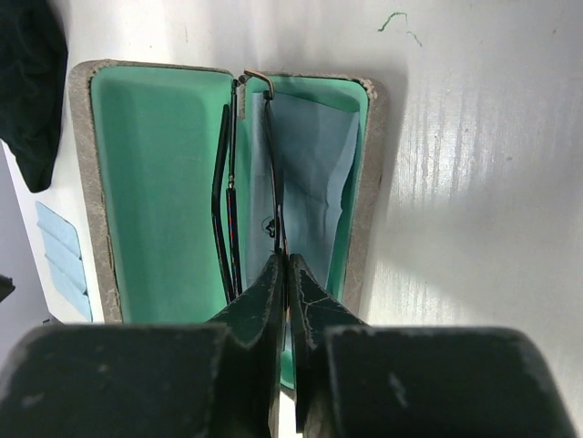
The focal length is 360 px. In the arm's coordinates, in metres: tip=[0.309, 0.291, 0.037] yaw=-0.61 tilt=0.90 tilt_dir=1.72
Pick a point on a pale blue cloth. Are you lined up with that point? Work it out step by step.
Pale blue cloth: at (314, 134)
Spot straight below the gripper: (321, 244)
Error right in the picture ~ 0.007 m
Error up in the picture ~ 0.051 m
Picture right, in the arm's axes = (cos(yaw), sin(yaw)) = (cos(-0.61), sin(-0.61)) = (0.820, -0.573)
Picture up, in the arm's axes = (-sin(yaw), cos(yaw)) = (0.573, 0.820)
Move = error right * picture right + error up * picture up = 0.007 * (0.820, -0.573) + 0.051 * (0.573, 0.820) = (0.035, 0.038) m
Target = tip + move = (0.309, 0.291) + (0.035, 0.038) = (0.344, 0.329) m
Distance to move = sqrt(0.035**2 + 0.038**2) = 0.052 m
Lined up (within 0.02 m)? 0.052 >= 0.02, so no
